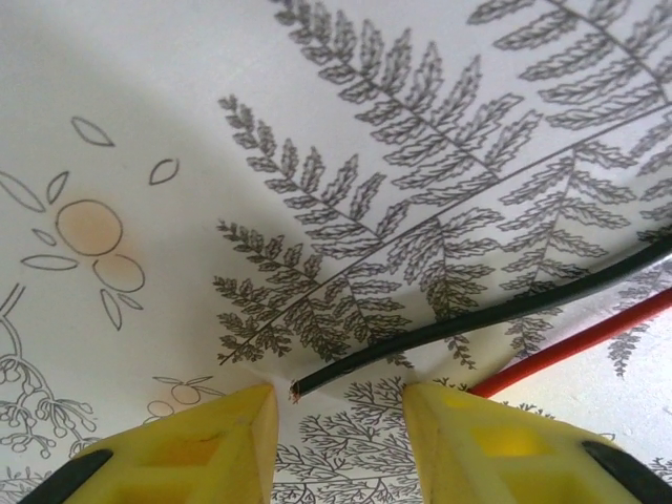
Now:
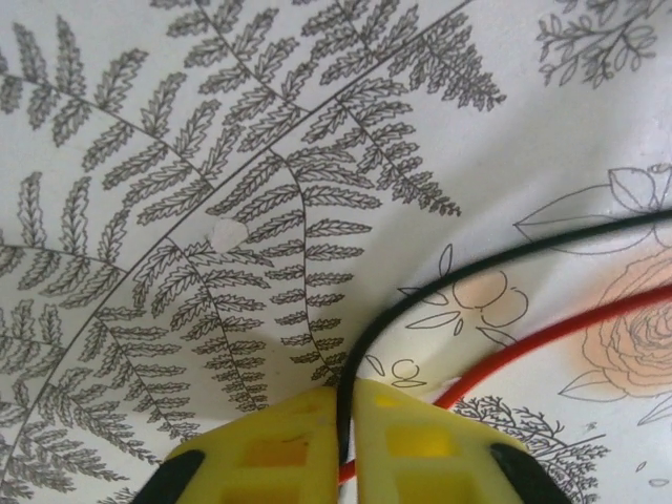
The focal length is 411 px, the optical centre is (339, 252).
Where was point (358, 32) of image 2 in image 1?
out of view
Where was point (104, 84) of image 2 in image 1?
out of view
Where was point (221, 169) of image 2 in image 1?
out of view
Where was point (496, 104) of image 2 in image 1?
out of view
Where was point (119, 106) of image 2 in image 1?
out of view
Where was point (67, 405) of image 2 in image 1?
[431, 254]
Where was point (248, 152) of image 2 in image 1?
out of view
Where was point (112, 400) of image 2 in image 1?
[489, 265]
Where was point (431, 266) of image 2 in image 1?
out of view
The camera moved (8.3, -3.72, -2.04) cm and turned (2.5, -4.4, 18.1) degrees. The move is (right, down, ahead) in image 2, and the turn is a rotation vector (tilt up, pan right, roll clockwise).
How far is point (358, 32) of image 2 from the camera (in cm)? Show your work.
Same point in image 1: out of view, so can't triangulate
Depth by eye ~ 5.9 cm
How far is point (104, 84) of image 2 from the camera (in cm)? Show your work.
Same point in image 1: out of view, so can't triangulate
Depth by eye ~ 6.2 cm
